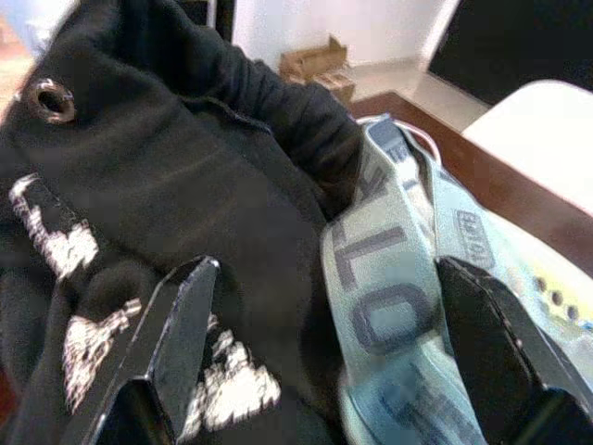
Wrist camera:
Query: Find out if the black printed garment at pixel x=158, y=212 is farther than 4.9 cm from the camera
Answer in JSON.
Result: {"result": true}
